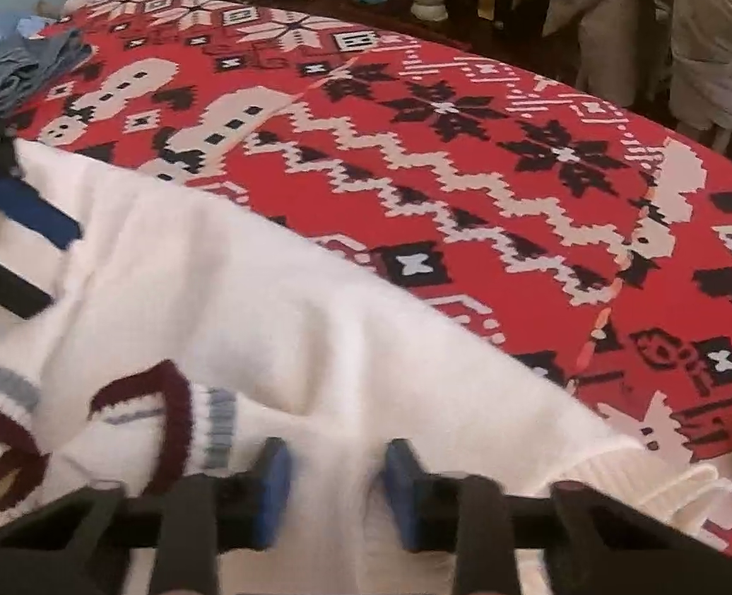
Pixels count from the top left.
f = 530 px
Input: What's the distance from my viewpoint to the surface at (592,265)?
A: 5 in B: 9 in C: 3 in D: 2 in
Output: B
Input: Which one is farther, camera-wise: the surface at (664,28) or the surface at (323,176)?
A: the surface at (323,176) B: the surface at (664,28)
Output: B
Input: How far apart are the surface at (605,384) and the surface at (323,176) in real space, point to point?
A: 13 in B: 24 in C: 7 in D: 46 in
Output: C
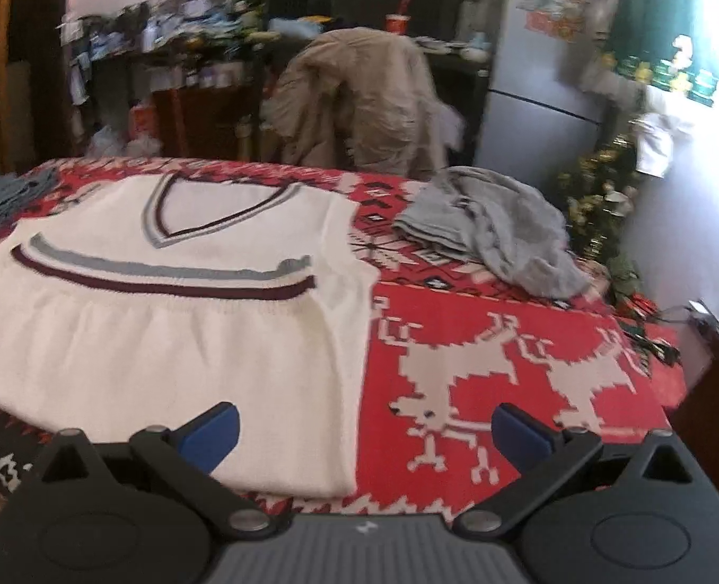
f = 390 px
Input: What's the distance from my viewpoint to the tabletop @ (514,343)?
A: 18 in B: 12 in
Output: B
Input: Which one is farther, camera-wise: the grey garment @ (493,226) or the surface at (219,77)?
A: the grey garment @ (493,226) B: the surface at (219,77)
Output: B
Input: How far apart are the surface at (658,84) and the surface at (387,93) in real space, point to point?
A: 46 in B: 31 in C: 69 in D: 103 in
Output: B
